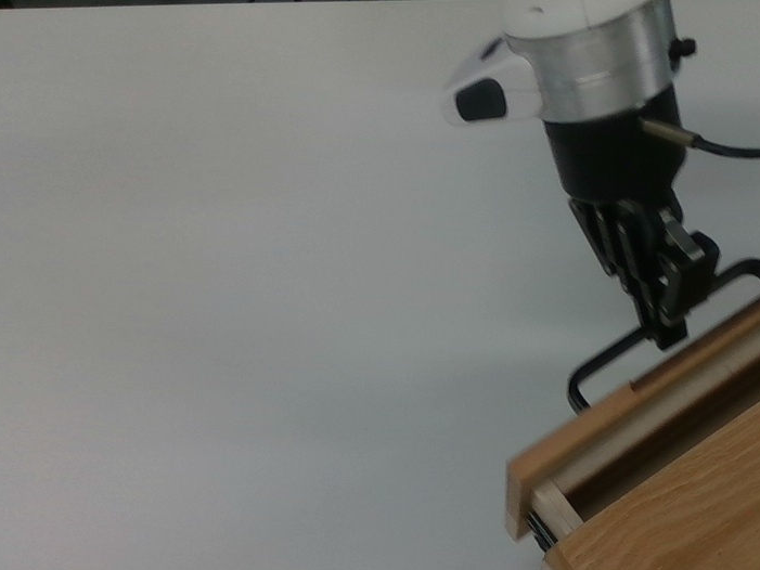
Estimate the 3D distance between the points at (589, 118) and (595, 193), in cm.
4.2
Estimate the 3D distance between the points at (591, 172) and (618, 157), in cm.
1.8
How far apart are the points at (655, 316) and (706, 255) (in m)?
0.078
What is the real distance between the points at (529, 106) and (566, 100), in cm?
2.4
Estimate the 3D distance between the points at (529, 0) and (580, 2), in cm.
2.6
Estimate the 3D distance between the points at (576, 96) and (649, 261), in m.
0.121
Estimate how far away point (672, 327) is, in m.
0.608
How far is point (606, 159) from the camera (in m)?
0.522
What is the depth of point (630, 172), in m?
0.526
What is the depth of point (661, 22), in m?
0.490
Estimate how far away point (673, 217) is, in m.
0.548
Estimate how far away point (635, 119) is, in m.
0.530
